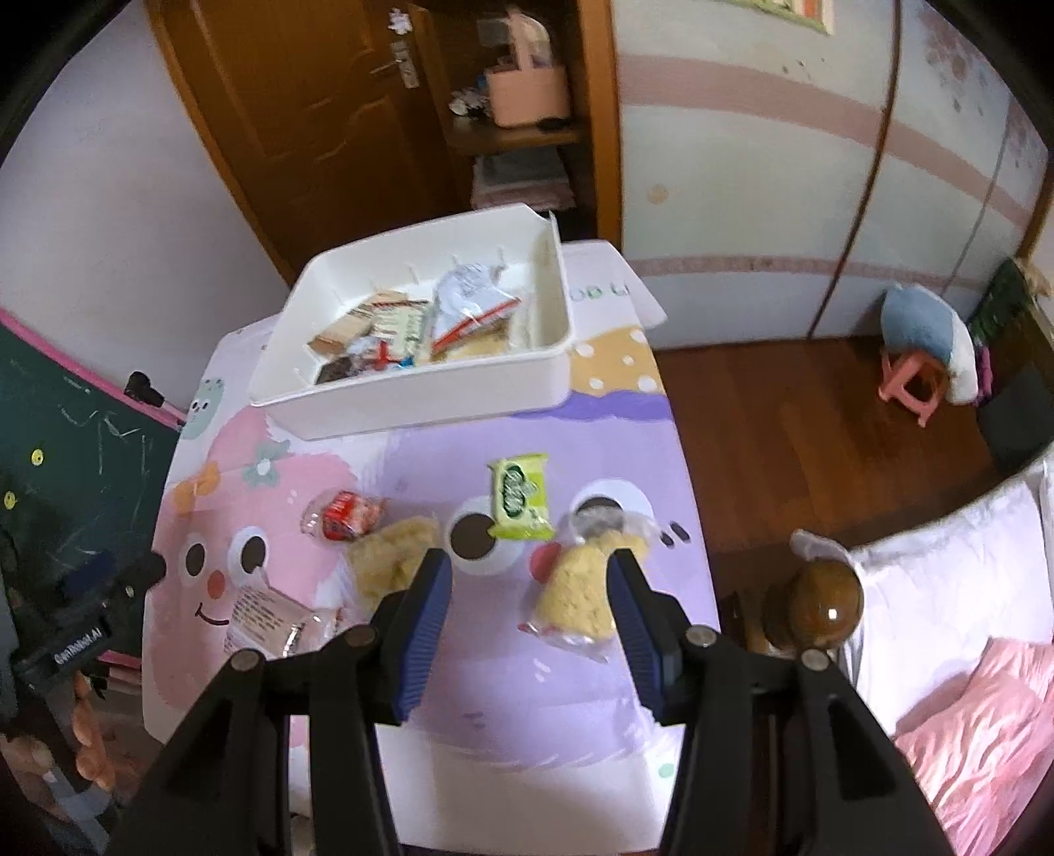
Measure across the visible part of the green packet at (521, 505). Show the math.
True span ≈ 6.8 cm
Endpoints: (521, 455), (521, 539)
Apparent span = 539 - 455 = 84 px
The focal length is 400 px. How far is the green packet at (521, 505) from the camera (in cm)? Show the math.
Depth = focal length × true span / apparent span = 400 × 6.8 / 84 = 32.4 cm
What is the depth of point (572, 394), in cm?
36.9
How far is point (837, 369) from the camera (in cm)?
110.8
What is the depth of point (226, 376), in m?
0.48
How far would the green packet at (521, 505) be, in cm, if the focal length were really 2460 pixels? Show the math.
Depth = focal length × true span / apparent span = 2460 × 6.8 / 84 = 199.1 cm
